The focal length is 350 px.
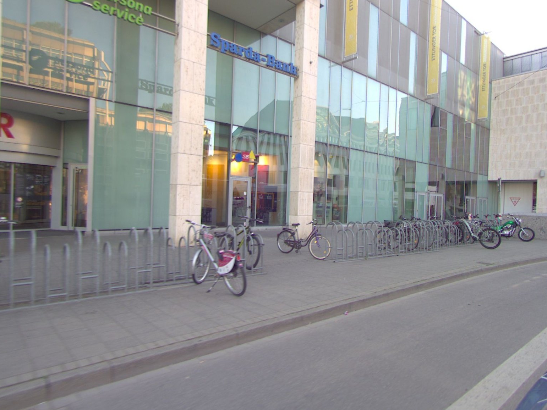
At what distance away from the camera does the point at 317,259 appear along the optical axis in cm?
923

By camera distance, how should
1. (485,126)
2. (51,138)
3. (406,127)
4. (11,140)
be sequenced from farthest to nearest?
1. (485,126)
2. (406,127)
3. (51,138)
4. (11,140)

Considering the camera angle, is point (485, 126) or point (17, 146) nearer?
point (17, 146)

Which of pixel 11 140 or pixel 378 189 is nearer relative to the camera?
pixel 11 140

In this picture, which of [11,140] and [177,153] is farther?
[11,140]

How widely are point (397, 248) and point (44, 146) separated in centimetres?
1303

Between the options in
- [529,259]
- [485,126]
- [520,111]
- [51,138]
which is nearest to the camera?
[529,259]

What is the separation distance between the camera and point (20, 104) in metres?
11.5

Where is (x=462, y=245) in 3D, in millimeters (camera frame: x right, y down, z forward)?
(7055, 1467, 13237)

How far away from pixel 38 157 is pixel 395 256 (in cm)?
1290

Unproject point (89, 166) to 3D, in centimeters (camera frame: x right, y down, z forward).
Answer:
(-624, -127, 1190)

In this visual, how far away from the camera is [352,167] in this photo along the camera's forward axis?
836 inches

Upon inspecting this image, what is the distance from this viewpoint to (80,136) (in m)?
13.4

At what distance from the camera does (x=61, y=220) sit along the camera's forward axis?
13.7 metres

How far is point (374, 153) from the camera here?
74.2 feet

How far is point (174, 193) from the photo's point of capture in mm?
10643

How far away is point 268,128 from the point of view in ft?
55.5

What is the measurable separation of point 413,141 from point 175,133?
20.1 m

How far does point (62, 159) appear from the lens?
13625 millimetres

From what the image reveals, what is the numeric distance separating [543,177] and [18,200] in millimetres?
39297

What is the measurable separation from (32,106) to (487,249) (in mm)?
16160

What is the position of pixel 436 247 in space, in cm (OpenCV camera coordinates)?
(563, 140, 1225)

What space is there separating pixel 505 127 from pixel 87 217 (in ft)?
124
